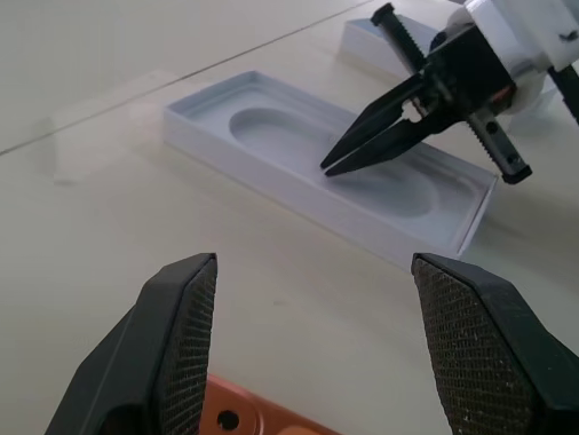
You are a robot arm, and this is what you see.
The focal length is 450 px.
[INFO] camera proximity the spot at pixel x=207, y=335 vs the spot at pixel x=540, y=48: The spot at pixel x=207, y=335.
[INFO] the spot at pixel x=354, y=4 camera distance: 609 millimeters.
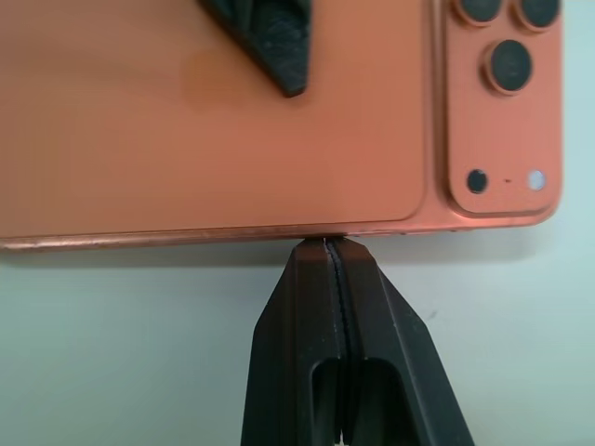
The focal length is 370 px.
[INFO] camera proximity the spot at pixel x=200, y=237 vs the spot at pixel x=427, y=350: The spot at pixel x=427, y=350.
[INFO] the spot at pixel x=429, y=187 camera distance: 98 millimeters.
